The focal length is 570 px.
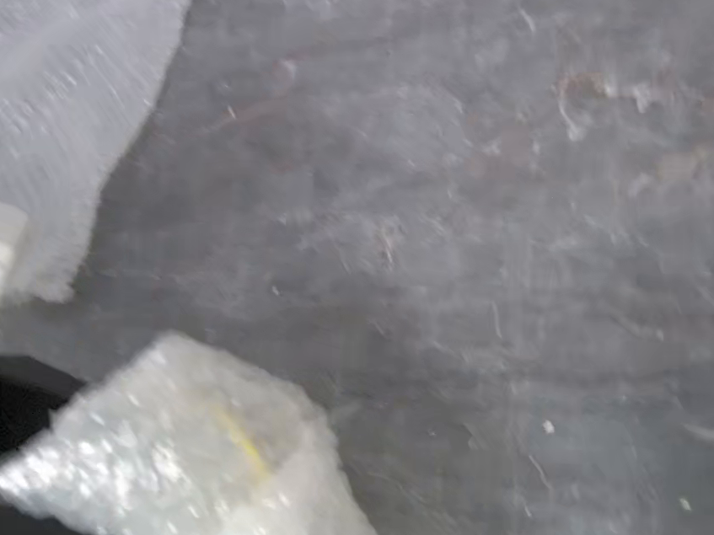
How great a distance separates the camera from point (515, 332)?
0.668 feet

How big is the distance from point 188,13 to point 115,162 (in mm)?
93

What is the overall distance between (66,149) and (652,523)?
0.372 metres

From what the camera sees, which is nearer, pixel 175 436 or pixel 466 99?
pixel 175 436

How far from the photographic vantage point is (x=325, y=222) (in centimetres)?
26.6

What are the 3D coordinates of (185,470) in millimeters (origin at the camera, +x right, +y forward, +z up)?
(-48, 158, -54)

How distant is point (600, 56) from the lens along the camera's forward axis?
226 mm

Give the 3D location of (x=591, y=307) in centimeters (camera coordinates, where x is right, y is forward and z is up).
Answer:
(8.3, 19.3, -1.3)

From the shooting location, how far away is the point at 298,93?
302 millimetres

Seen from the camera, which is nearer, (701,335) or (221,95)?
(701,335)

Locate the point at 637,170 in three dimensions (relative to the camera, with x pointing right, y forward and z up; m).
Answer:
(0.102, 0.203, 0.032)

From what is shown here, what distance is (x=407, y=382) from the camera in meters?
0.218

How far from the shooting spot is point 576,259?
20.2cm

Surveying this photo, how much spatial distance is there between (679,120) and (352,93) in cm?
14.4

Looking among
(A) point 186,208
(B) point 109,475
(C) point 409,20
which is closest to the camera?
(B) point 109,475

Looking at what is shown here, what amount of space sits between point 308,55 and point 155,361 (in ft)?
0.613

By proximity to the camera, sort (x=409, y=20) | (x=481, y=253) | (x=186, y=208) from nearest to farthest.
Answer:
(x=481, y=253), (x=409, y=20), (x=186, y=208)

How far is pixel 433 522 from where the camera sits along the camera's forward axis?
0.632ft

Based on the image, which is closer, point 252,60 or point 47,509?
point 47,509

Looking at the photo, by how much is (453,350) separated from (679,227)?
88 mm

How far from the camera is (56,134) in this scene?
0.390m

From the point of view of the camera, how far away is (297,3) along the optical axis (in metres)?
0.324

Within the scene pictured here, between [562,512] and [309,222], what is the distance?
0.161 metres
